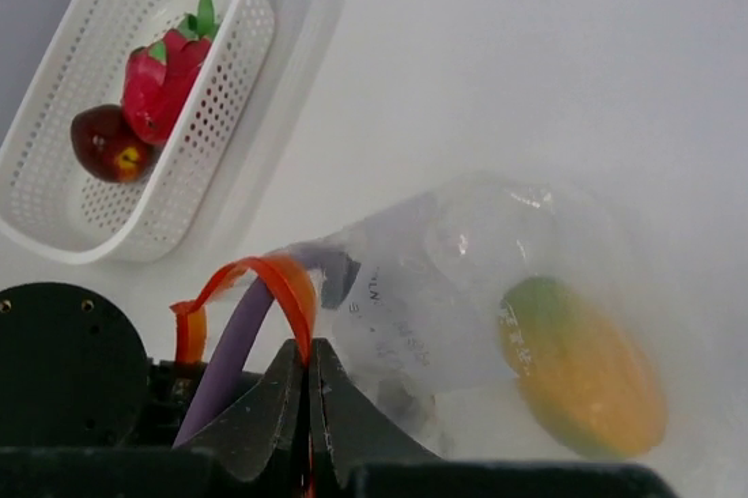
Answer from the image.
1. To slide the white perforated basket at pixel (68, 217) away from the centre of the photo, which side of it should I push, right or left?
right
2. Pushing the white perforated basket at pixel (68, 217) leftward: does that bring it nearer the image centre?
no
